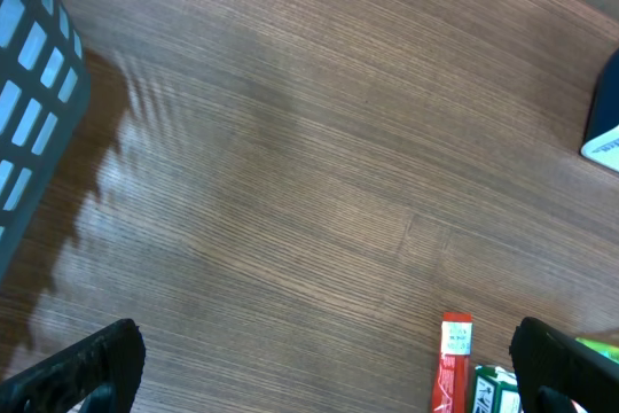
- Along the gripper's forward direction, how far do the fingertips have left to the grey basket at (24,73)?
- ~12.9 cm.
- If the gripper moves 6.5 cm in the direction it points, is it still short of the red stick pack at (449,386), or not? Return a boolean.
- True
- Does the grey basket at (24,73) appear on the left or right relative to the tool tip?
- Left.
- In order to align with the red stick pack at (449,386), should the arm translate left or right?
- Right.
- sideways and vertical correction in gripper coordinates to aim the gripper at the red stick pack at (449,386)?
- Right: 9.9 cm and down: 19.4 cm.
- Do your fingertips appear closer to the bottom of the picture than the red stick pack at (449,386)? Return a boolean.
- False.
